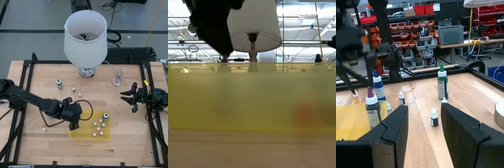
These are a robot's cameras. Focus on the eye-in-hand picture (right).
How much more must the gripper move forward for its fingers to be level with the green bottle near [441, 84]?
a. 15 inches b. 8 inches
a

Left or right of the gripper: the green bottle near [441, 84]?
a. right b. left
a

